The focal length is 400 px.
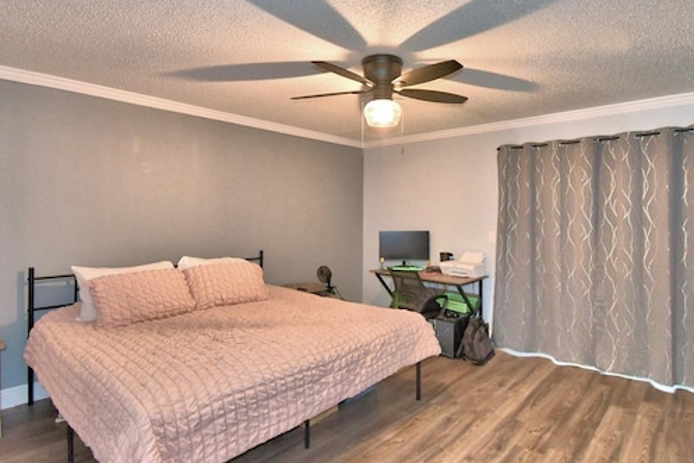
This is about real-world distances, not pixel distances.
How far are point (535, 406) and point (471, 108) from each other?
258 cm

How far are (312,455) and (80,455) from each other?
1.33 m

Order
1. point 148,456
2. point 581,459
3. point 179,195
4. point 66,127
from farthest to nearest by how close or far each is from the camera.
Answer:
point 179,195 > point 66,127 > point 581,459 > point 148,456

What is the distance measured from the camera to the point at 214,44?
2.43 meters

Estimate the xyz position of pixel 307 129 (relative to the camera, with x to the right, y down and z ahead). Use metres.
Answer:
(-0.44, -1.21, 4.78)

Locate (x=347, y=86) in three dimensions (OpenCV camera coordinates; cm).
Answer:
(1, -117, 320)

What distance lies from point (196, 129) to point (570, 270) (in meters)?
3.82

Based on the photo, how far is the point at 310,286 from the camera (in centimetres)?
466

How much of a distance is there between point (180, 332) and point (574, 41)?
297 cm

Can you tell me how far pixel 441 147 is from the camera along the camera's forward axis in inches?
186

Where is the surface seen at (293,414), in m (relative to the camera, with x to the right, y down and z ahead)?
(-0.27, 0.96, 2.24)

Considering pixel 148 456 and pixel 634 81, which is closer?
pixel 148 456

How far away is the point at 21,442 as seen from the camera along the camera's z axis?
9.08ft

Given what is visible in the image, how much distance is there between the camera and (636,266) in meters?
3.28

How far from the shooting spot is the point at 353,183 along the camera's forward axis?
18.1ft

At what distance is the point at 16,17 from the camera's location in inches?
87.7

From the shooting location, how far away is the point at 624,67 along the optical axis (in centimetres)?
252

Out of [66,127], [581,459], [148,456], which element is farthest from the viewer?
[66,127]

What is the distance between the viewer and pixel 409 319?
3.07 m

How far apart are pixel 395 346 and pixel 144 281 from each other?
188cm

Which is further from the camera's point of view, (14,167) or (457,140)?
(457,140)

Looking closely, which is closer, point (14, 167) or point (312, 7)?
point (312, 7)

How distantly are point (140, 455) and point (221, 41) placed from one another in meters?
2.08
